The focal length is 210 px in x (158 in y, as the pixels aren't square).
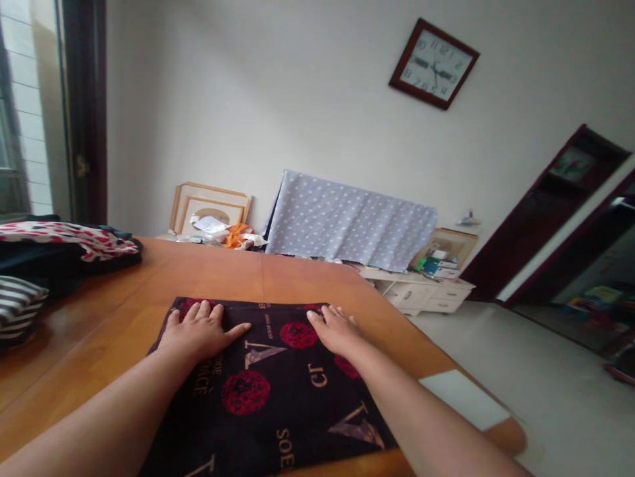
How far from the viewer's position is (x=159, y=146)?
1.40 meters

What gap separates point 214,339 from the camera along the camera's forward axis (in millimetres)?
328

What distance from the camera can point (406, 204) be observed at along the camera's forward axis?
1690mm

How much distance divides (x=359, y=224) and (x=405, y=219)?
390mm

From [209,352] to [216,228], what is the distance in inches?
50.73

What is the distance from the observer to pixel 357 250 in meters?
1.74

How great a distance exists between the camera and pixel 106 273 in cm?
50.1

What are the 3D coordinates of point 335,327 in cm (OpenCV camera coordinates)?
(3.1, 22.2, 39.4)

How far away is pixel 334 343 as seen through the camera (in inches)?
14.07

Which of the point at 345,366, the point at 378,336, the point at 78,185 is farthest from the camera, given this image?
the point at 78,185

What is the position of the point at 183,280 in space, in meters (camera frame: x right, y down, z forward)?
(-0.372, 0.154, 0.550)

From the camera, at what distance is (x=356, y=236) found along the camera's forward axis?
166.9cm

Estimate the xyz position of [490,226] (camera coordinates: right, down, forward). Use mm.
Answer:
(1824, -164, 2419)

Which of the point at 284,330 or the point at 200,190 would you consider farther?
the point at 200,190

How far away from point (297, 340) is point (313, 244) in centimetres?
118.1

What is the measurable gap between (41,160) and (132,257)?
1.14 m

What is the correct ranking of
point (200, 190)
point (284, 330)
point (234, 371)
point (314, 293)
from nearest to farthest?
point (234, 371) < point (284, 330) < point (314, 293) < point (200, 190)

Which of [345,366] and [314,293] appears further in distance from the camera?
[314,293]

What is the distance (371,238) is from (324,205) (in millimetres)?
560

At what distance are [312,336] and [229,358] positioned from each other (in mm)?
170

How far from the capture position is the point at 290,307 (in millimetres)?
520

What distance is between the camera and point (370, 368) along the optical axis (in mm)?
316

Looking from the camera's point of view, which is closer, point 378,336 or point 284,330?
point 284,330
